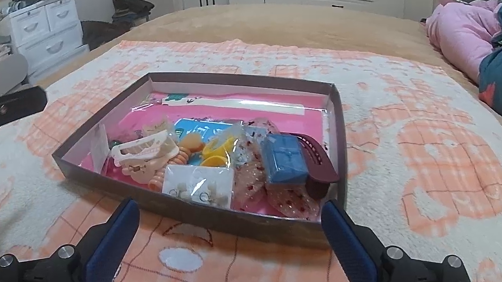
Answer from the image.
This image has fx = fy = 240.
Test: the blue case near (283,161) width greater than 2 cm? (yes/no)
yes
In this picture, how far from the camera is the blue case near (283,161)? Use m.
Approximately 0.18 m.
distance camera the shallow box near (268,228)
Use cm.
Approximately 16 cm.
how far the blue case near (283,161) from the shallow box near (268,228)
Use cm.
Best guess: 5 cm.
